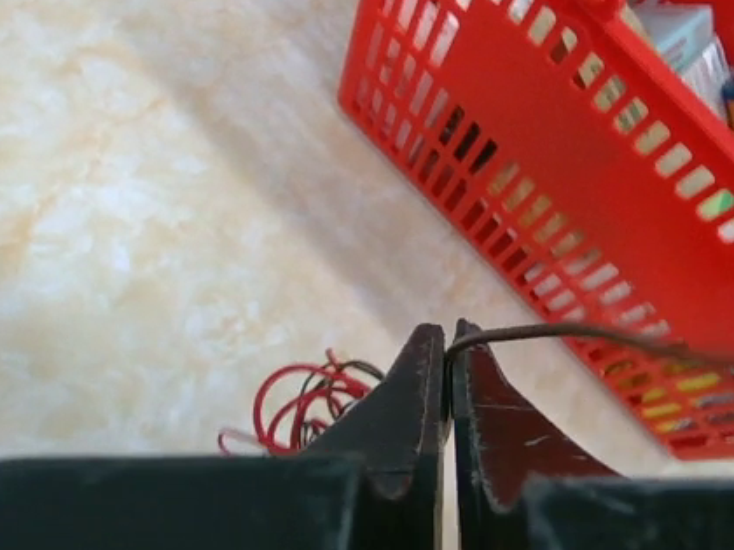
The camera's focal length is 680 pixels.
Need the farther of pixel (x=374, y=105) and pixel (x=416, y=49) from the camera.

Pixel (x=374, y=105)

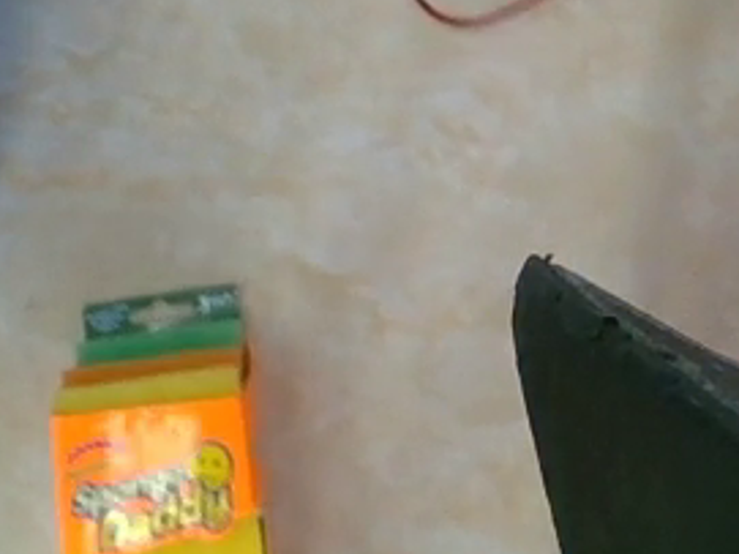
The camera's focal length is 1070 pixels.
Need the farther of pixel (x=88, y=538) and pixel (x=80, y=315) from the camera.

Pixel (x=80, y=315)

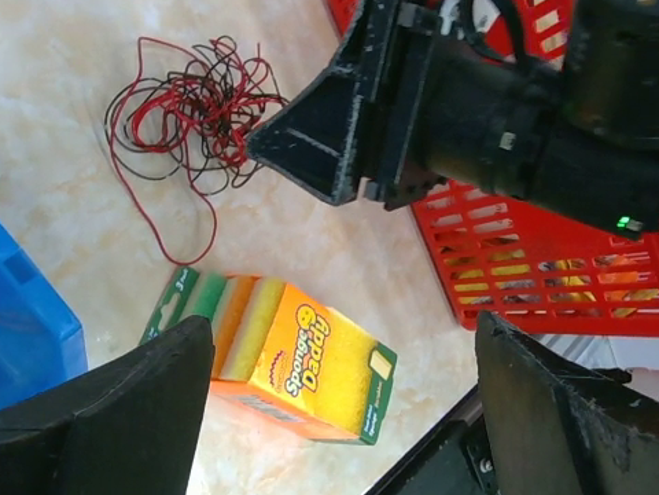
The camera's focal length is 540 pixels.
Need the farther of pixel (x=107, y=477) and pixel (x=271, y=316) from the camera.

Pixel (x=271, y=316)

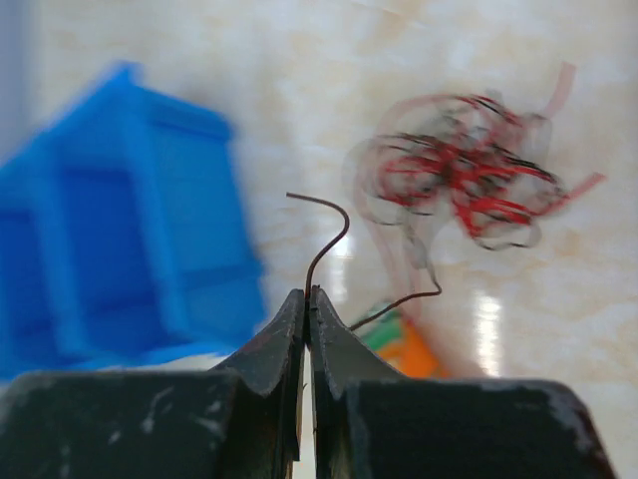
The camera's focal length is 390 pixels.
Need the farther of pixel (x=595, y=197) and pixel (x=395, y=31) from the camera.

Pixel (x=395, y=31)

